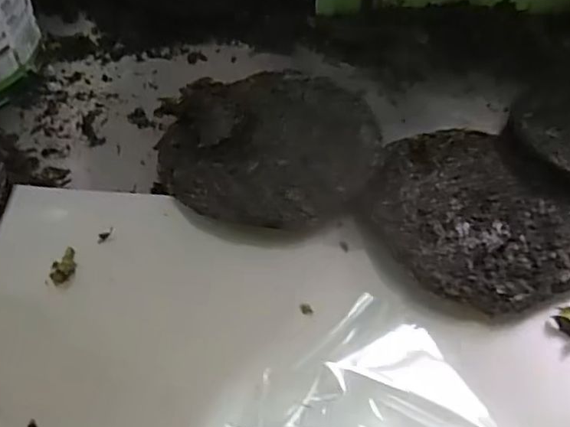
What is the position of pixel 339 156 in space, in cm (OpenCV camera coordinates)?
(4.8, -5.1, 54.2)

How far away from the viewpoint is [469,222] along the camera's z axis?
1.684 feet

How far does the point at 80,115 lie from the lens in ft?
2.020

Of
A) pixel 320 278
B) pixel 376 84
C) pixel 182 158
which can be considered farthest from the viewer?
pixel 376 84

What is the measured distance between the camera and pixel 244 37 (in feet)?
2.315

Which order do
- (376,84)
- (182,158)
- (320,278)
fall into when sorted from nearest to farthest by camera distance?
1. (320,278)
2. (182,158)
3. (376,84)

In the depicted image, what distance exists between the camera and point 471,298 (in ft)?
1.526

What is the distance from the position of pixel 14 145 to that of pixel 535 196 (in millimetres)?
485

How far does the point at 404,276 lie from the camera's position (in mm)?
479

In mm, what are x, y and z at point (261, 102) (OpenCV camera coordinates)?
(-23, -108, 594)

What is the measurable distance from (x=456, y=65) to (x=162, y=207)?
1.204 feet

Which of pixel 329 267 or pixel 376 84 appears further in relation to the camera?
pixel 376 84

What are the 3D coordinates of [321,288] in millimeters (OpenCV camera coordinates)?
(29, 61, 493)

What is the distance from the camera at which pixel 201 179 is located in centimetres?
53.2

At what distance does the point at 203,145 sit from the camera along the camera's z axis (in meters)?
0.553

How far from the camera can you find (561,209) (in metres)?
0.525

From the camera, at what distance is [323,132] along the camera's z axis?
1.850ft

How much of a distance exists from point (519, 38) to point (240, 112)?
1.142 feet

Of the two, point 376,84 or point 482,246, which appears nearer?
point 482,246

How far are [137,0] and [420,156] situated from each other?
0.391m

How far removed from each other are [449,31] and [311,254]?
0.352 metres

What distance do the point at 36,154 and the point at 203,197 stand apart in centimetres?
18.6

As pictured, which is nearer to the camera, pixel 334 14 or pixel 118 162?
pixel 118 162
